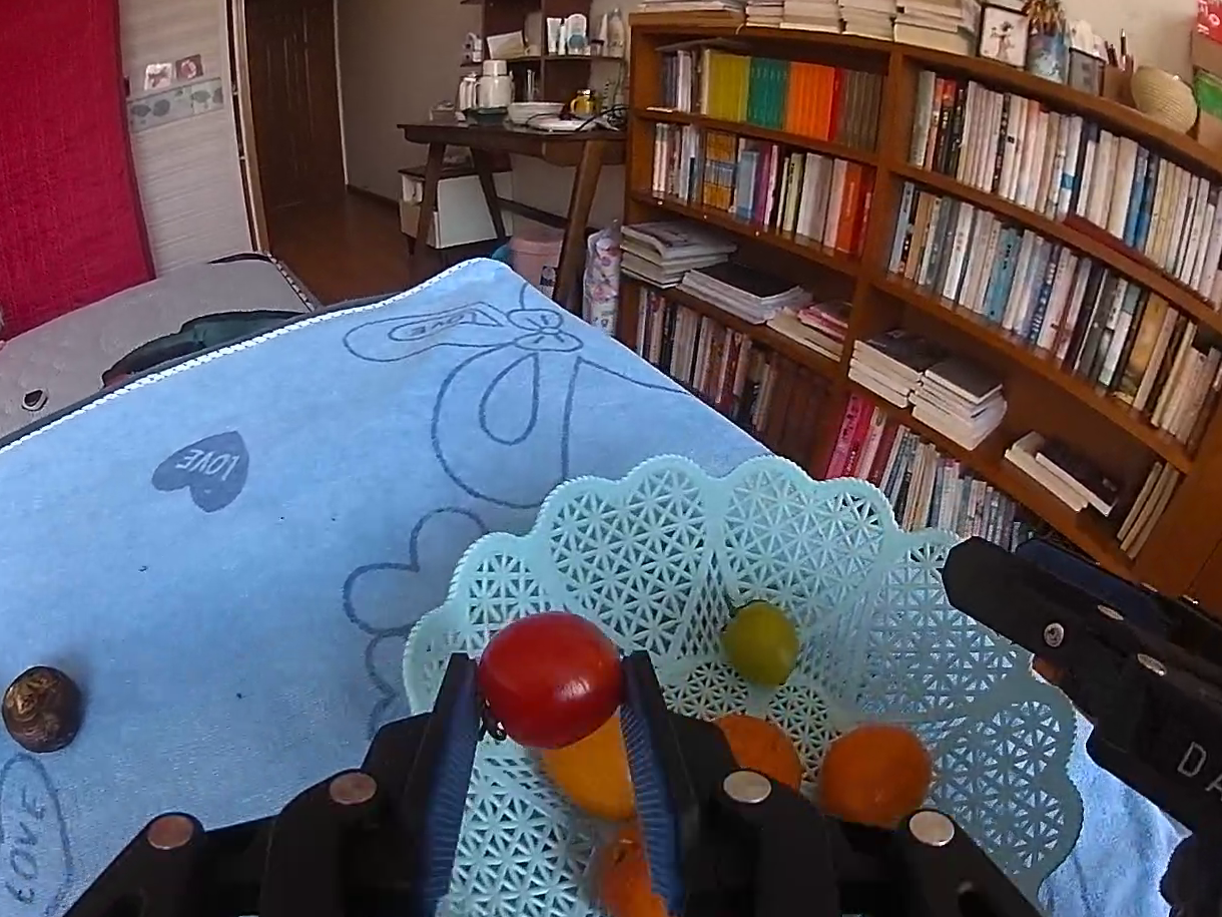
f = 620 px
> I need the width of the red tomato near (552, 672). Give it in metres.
Something like 0.03 metres.
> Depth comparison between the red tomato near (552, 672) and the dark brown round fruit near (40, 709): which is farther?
The dark brown round fruit is deeper.
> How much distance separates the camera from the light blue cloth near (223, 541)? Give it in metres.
Its depth is about 0.28 metres.
